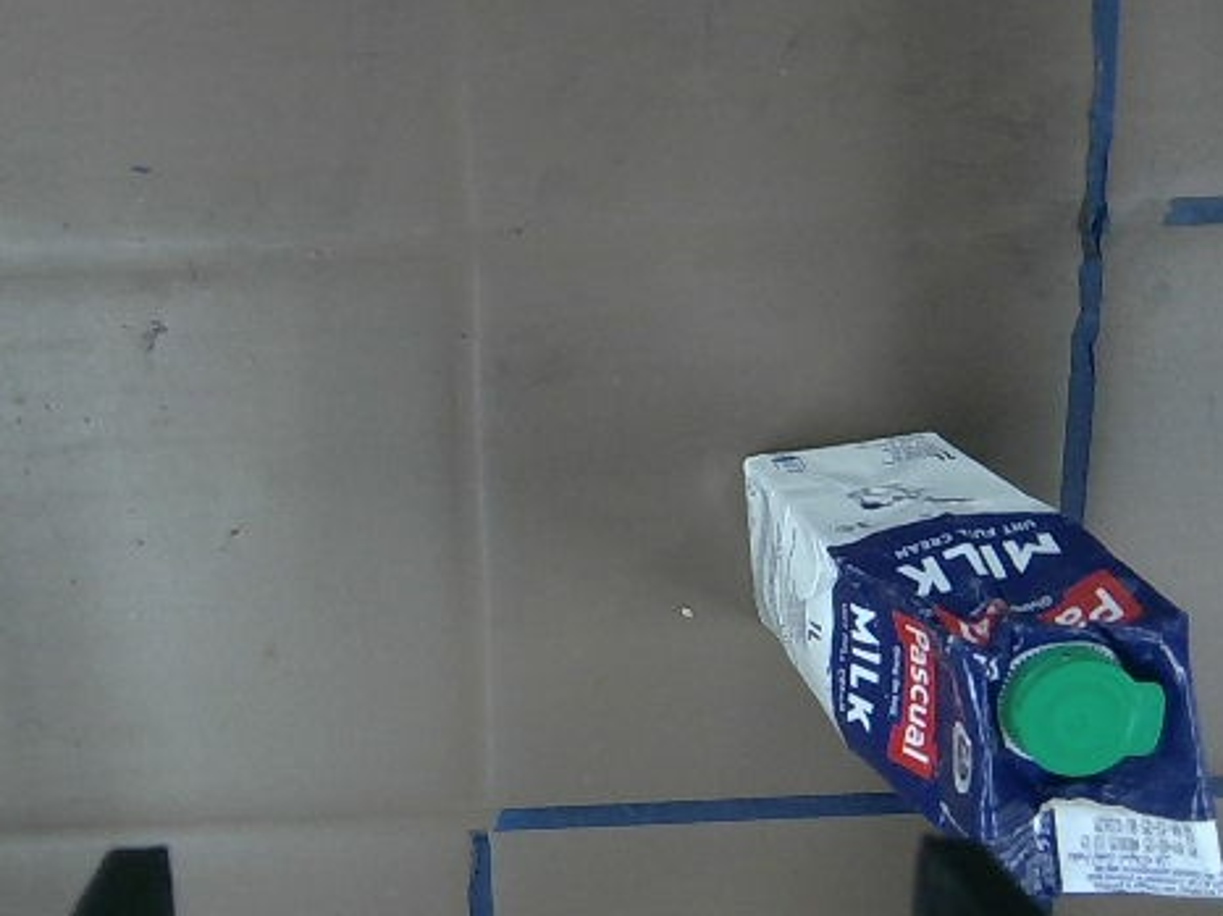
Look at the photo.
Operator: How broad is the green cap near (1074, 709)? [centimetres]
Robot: 3.7 centimetres
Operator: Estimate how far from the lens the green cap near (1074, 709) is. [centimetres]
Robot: 29.1 centimetres
